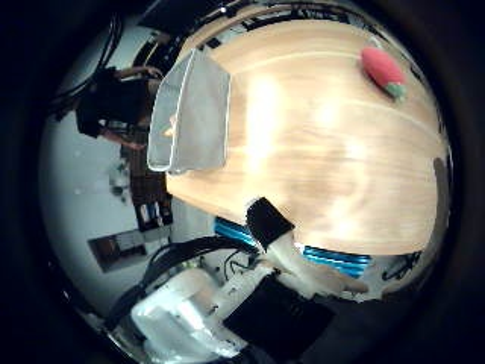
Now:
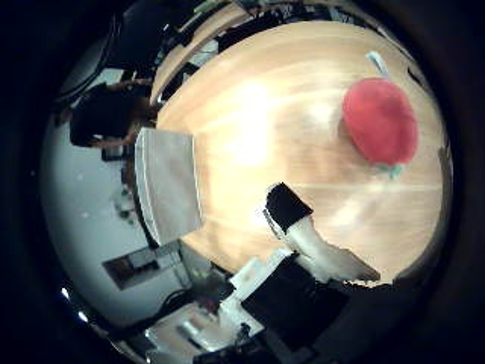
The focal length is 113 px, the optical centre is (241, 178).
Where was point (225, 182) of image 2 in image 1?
[268, 104]
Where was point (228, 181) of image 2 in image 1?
[272, 102]
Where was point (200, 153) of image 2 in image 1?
[239, 87]
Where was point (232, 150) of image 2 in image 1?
[279, 79]
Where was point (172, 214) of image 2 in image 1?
[198, 129]
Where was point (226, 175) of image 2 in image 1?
[270, 97]
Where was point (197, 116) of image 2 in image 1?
[238, 61]
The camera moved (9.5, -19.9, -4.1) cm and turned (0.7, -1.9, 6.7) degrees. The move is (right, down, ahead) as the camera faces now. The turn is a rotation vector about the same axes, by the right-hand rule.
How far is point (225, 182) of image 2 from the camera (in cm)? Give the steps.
In image 1: (268, 104)
Lens distortion: too large to triangulate
Depth ≈ 29.1 cm
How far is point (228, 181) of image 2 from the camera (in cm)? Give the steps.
In image 1: (272, 102)
Lens distortion: too large to triangulate
Depth ≈ 28.4 cm
